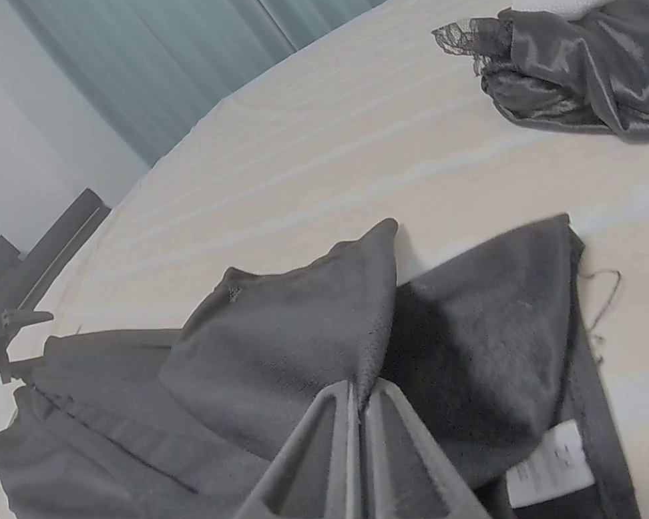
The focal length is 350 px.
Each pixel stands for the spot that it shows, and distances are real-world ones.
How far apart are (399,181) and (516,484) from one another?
19.0 cm

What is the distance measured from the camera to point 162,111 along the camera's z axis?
204.6cm

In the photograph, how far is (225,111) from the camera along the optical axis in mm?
1096

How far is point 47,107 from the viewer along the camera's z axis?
6.304ft

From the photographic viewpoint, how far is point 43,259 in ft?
6.17

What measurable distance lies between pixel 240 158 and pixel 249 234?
263 millimetres

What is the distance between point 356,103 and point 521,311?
34.6cm

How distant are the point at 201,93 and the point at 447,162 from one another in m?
2.04

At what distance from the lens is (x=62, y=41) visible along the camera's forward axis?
173.2 cm

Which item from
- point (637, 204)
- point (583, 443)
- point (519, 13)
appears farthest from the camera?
point (519, 13)

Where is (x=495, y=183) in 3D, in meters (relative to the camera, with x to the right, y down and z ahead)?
(0.095, -0.040, 0.175)

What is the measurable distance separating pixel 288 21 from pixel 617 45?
162.5 centimetres

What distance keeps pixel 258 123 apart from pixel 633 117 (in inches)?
24.15

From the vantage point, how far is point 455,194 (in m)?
0.19

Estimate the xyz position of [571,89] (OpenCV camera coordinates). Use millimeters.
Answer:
(138, -91, 149)

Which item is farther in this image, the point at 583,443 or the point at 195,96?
the point at 195,96

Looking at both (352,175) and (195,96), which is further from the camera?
(195,96)

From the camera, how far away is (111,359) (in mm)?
298

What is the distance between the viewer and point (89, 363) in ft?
1.06

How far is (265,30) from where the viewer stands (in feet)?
4.71

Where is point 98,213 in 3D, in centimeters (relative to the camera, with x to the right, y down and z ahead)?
(-158.2, -27.3, 218.0)

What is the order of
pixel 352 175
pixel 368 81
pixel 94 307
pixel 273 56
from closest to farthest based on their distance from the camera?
pixel 352 175
pixel 368 81
pixel 94 307
pixel 273 56
